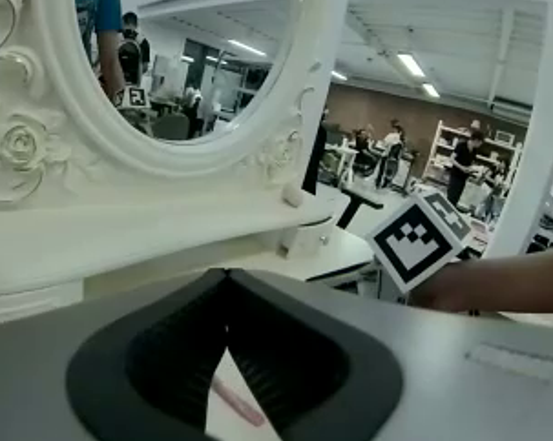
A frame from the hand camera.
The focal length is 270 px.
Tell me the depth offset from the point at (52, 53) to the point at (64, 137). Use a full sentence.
Along the depth axis, the point at (64, 137) lies beyond the point at (52, 53) by 0.071m.

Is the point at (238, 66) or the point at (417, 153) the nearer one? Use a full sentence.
Of the point at (417, 153) and the point at (238, 66), the one nearer the lens is the point at (238, 66).

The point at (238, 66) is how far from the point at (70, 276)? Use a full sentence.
Taking depth into account, the point at (70, 276) and the point at (238, 66) are 3.955m apart.

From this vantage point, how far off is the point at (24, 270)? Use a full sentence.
The estimated depth of the point at (24, 270) from the camera is 0.208m.

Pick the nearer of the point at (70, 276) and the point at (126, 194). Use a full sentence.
Of the point at (70, 276) and the point at (126, 194), the camera is closer to the point at (70, 276).

